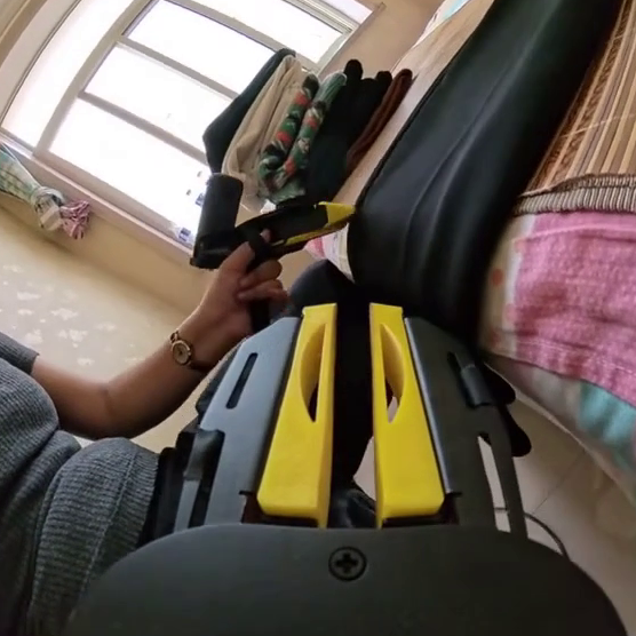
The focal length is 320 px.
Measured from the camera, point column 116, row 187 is 179 cm away.
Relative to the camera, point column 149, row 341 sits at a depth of 146 cm.
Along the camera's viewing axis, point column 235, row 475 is 7 cm out.
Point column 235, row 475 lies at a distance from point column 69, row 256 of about 220 cm.
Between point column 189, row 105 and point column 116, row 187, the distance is 71 cm.
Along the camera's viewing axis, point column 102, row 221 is 170 cm out.
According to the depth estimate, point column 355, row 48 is 156 cm from the camera.
